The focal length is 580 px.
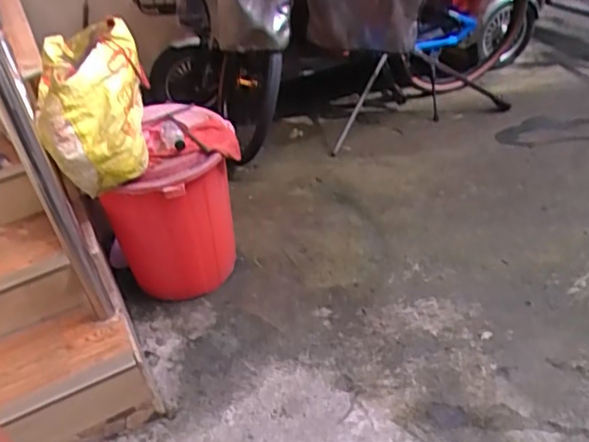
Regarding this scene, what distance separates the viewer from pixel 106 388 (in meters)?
1.443

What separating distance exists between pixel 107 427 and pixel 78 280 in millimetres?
388

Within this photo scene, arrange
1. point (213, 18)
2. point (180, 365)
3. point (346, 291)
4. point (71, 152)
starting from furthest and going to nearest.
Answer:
point (213, 18), point (346, 291), point (180, 365), point (71, 152)

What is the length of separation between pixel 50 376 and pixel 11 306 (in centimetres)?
21.8

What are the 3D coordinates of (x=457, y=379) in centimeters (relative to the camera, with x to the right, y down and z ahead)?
(45.8, 44.6, 163.9)

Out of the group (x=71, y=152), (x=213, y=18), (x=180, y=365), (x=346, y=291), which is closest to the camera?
(x=71, y=152)

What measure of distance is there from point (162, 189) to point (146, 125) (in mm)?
299

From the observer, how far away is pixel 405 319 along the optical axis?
1808 millimetres

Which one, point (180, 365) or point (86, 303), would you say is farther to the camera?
point (180, 365)

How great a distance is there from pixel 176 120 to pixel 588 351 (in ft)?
4.485

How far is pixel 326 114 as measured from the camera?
2878 millimetres

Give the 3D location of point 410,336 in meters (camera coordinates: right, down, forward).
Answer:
(0.358, 0.356, 1.794)

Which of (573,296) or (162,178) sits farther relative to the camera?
(573,296)

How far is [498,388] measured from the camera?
1616 mm

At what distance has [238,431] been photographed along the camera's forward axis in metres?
1.572

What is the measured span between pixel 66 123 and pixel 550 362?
1456mm

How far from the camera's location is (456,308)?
1829 millimetres

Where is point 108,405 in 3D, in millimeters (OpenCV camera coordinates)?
(-460, 456, 1443)

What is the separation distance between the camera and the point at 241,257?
2.149 m

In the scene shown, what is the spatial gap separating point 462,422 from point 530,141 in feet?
4.560

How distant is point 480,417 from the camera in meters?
1.558

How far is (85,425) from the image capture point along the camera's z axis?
1.446 metres

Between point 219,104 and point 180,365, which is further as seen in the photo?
point 219,104
